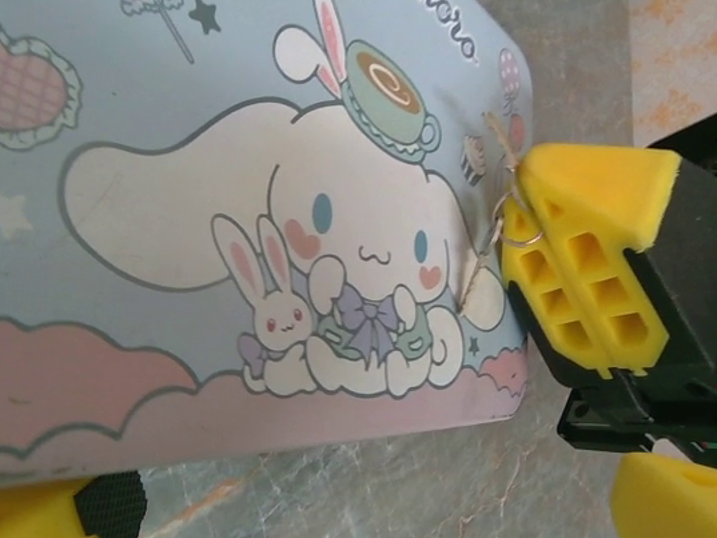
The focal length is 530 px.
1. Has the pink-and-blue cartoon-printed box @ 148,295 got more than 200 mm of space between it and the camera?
Nope.
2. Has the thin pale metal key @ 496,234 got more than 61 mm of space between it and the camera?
Yep.
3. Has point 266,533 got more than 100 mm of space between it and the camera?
Yep.
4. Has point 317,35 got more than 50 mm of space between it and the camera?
Yep.
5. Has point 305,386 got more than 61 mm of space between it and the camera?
Yep.
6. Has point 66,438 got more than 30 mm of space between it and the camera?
Yep.
